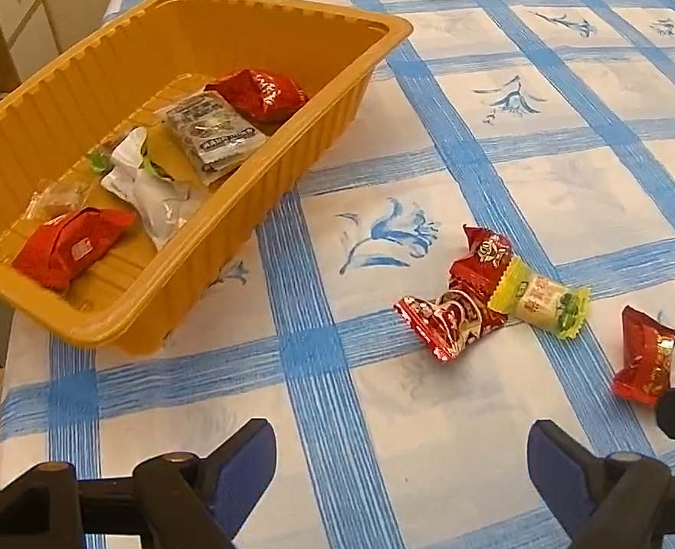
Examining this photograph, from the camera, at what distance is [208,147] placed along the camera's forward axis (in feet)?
1.07

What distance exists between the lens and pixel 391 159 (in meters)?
0.35

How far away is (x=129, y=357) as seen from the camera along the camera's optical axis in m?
0.27

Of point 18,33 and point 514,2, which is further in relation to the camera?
point 18,33

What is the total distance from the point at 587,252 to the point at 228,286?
0.631 ft

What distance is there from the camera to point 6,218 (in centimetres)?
32.8

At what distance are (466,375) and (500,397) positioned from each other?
0.02m

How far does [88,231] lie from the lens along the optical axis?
0.970 feet

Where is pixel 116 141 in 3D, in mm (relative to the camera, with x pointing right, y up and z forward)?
(-148, 88, 354)

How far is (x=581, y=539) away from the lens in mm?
66

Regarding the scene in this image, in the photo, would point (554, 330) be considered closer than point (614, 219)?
Yes

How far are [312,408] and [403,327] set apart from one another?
0.06 m

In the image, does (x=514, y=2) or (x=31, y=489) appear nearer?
(x=31, y=489)

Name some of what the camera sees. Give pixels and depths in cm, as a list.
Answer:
- loose candies (480, 292): 26.5 cm
- checked tablecloth (609, 128): 36.2 cm

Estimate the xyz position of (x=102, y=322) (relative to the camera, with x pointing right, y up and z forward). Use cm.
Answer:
(-8.6, -1.7, 19.5)

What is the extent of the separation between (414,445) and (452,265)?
10.1cm

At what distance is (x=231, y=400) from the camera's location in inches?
9.79

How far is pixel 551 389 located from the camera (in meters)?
0.24
